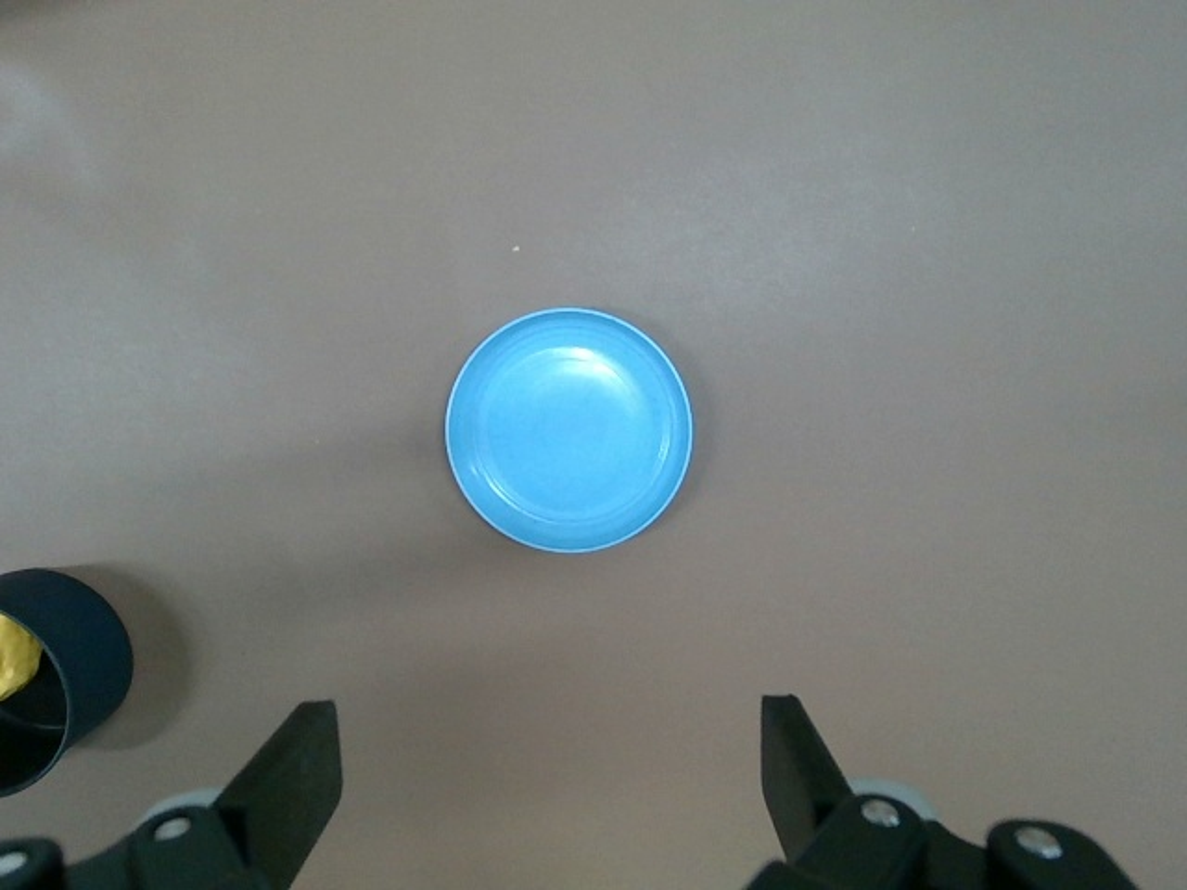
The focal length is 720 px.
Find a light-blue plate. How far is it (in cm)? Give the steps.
Position in the image: (570, 416)
Endpoints: (446, 430), (692, 430)
Size in pixels = 692 − 446 = 246 px
Physical size ≈ 19.5 cm
Distance from the camera = focal length × physical size / size in pixels = 720 × 19.5 / 246 = 57.1 cm
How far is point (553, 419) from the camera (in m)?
0.59
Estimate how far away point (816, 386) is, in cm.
57.8
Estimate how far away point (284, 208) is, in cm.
57.1
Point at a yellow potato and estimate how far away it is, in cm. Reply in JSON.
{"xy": [19, 644], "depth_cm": 59.5}
